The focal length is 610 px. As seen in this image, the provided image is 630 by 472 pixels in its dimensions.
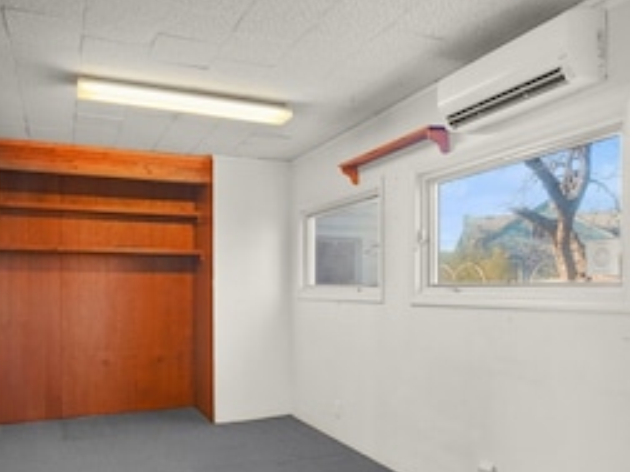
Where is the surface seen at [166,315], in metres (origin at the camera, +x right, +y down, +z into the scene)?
(-1.42, 0.80, 5.77)

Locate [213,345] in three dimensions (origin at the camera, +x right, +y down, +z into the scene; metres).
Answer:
(-0.88, 0.99, 5.21)

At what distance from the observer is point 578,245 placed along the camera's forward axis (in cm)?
277

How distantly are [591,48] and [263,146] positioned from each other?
9.81 ft

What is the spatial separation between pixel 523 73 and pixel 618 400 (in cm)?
141

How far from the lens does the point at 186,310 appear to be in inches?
230

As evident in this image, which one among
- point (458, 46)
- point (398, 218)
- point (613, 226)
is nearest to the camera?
point (613, 226)

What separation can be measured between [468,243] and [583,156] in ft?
2.89

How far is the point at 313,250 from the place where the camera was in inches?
211

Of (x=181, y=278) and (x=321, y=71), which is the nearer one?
(x=321, y=71)

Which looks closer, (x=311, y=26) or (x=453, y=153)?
(x=311, y=26)

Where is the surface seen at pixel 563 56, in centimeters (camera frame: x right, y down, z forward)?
(99, -70, 247)

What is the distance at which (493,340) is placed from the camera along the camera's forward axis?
119 inches

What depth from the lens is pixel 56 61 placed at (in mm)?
3215

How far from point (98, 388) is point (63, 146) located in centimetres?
217

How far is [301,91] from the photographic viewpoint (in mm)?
3693

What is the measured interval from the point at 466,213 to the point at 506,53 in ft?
3.32

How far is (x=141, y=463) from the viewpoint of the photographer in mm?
3974

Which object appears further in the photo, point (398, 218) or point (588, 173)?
point (398, 218)

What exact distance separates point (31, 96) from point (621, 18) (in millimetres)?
3203

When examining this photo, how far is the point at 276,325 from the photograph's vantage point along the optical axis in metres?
5.49

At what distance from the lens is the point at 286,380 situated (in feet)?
17.9

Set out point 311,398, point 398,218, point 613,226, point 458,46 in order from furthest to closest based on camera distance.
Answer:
point 311,398, point 398,218, point 458,46, point 613,226
